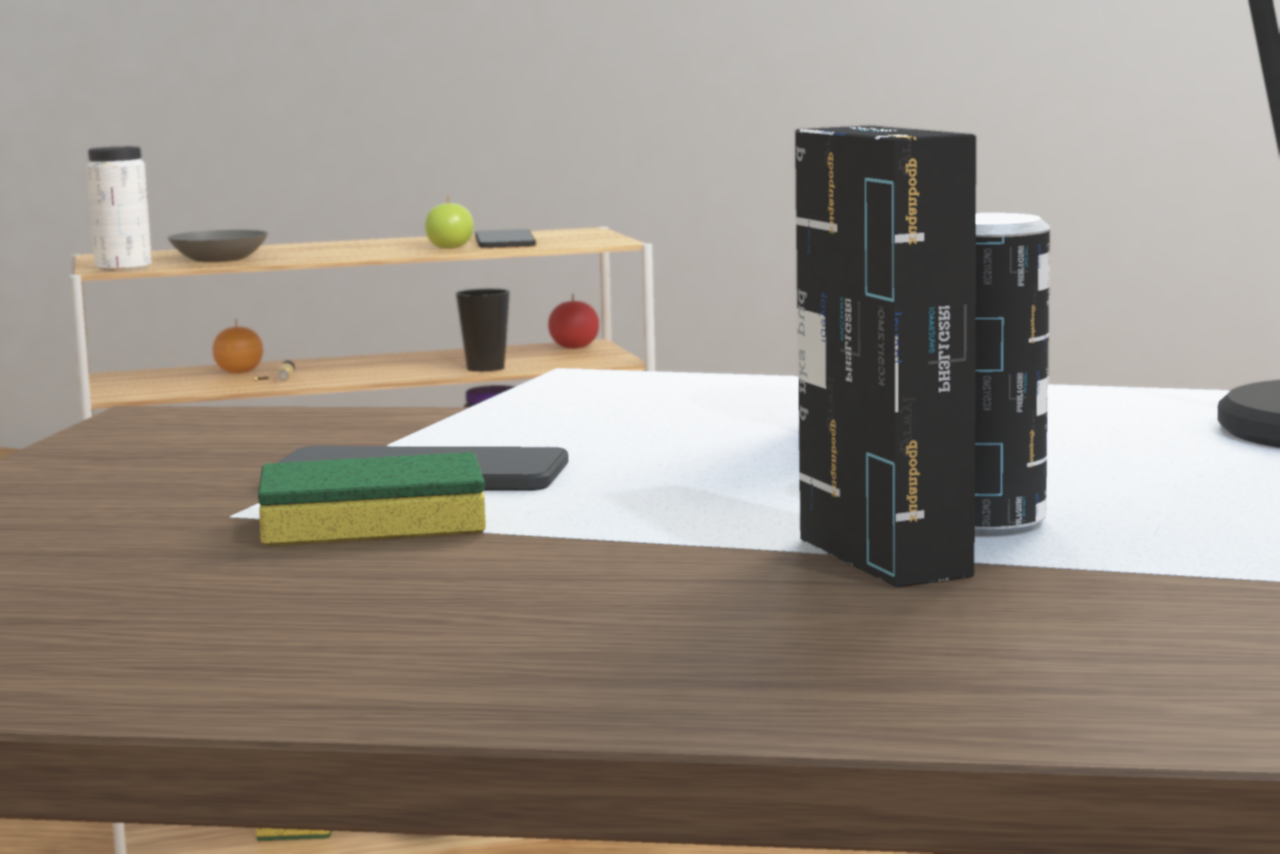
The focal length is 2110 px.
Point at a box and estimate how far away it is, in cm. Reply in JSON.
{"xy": [887, 349], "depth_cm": 81.5}
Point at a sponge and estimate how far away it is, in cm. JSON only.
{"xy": [371, 499], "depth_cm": 92.2}
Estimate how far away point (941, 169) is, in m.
0.803
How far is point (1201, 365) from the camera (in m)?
3.891
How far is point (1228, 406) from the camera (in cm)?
109.4
